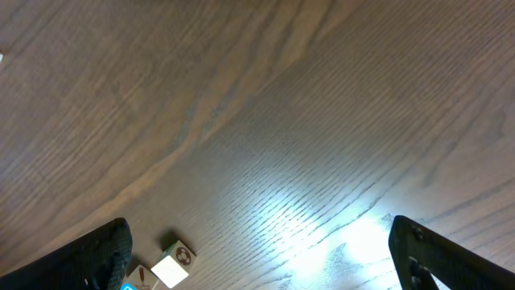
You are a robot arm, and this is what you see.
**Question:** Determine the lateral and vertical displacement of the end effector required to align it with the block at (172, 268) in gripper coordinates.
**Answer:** In the gripper's own frame, pointing the fingers straight at the block at (172, 268) calls for a shift of 8.8 centimeters left and 16.2 centimeters down.

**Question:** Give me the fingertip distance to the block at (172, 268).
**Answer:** Right now, the block at (172, 268) is 22.2 centimeters from the gripper tips.

